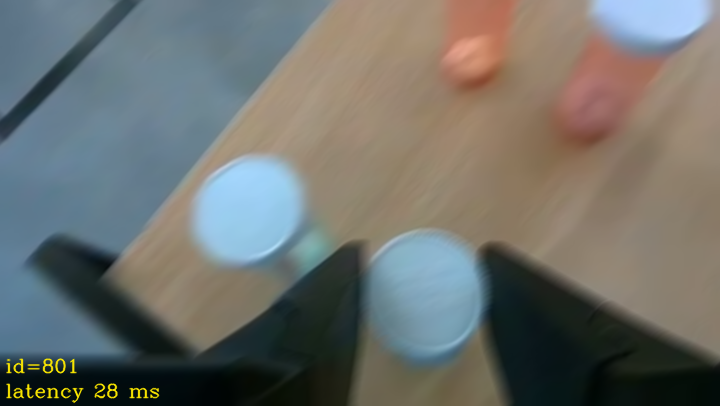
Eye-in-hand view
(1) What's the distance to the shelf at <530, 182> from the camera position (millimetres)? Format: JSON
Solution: {"result_mm": 165}
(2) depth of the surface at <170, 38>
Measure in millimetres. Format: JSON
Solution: {"result_mm": 896}
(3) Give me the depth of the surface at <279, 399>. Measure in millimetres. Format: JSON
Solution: {"result_mm": 44}
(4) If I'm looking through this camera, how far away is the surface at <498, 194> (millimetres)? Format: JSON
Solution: {"result_mm": 165}
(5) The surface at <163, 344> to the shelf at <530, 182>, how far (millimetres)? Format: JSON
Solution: {"result_mm": 129}
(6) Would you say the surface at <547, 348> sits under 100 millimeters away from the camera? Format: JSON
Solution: {"result": true}
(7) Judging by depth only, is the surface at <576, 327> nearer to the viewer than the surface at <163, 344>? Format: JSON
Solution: {"result": true}
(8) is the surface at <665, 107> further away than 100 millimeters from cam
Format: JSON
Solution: {"result": true}
